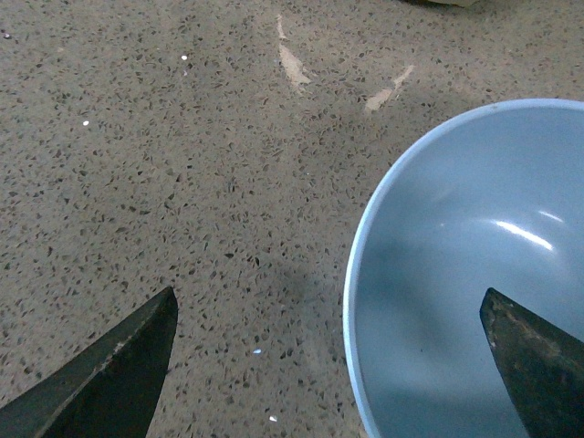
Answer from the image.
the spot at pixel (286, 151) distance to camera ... 16.1 centimetres.
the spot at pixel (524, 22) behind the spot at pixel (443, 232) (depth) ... 4.3 centimetres.
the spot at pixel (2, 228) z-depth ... 14.4 centimetres.
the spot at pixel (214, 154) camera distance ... 15.9 centimetres.
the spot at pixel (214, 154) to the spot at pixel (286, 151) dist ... 3.2 centimetres.
